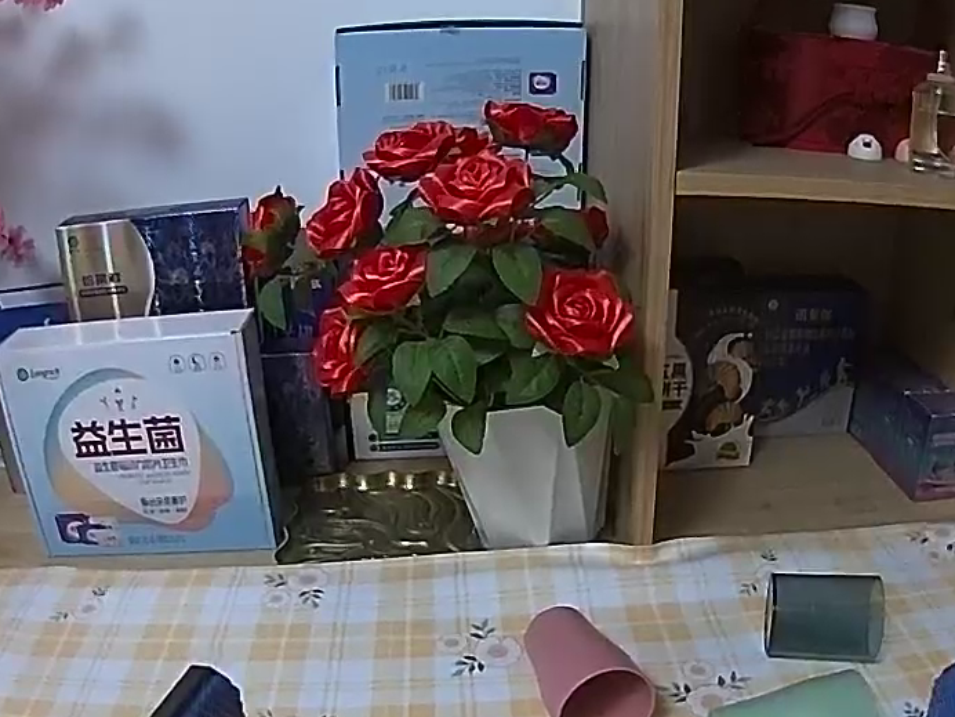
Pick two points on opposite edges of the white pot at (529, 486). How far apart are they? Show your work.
True size: about 13.4 cm
Opposite edges: (460, 480), (607, 471)
Size in pixels = sqrt((607 - 460)^2 + (480 - 471)^2) = 147 px
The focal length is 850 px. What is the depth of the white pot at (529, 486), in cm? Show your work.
Depth = focal length * true size / size in pixels = 850 * 13.4 / 147 = 77.5 cm
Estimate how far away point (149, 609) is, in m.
0.678
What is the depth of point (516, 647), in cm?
66.7
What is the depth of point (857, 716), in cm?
51.1
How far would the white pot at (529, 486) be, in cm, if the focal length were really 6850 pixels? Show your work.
Depth = focal length * true size / size in pixels = 6850 * 13.4 / 147 = 624.4 cm
